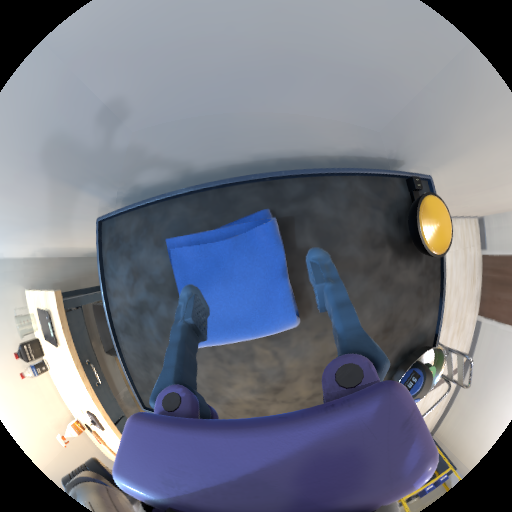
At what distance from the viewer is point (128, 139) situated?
150 millimetres

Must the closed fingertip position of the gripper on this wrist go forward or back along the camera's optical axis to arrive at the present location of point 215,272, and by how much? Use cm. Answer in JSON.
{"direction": "forward", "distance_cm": 10.4}

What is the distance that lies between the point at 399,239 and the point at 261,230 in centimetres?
22.6

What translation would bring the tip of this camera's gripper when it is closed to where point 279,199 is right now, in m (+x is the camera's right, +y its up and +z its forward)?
(0.035, 0.101, 0.116)

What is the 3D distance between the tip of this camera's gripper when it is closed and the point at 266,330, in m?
0.120

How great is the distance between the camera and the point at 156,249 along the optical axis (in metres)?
0.268

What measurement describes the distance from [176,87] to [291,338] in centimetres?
33.3

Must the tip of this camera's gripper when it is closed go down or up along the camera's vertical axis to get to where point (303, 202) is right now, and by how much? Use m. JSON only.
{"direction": "up", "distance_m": 0.097}

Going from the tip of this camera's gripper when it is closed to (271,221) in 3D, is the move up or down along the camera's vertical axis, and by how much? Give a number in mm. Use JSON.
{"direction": "up", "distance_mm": 62}

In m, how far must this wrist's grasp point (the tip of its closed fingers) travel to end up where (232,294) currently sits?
0.111

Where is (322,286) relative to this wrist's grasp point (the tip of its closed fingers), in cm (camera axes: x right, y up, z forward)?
(3.7, 0.5, -4.1)

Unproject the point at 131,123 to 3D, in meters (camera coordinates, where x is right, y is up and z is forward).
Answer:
(-0.134, 0.142, 0.127)

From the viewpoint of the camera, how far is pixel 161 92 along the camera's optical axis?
0.102 m

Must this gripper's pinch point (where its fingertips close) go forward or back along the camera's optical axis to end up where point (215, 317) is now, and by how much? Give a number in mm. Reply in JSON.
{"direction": "forward", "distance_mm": 104}

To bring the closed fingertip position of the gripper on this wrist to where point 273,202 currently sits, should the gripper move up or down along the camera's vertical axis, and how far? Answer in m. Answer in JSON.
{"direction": "up", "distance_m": 0.097}

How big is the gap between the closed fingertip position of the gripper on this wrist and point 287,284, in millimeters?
97

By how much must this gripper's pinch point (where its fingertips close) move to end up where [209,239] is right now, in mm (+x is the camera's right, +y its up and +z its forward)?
(-62, 43, 108)

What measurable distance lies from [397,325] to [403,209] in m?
0.198

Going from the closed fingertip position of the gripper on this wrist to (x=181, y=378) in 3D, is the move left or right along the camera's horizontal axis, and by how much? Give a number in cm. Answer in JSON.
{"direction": "left", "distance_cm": 3.2}

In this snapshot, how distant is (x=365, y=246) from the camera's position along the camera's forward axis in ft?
0.784
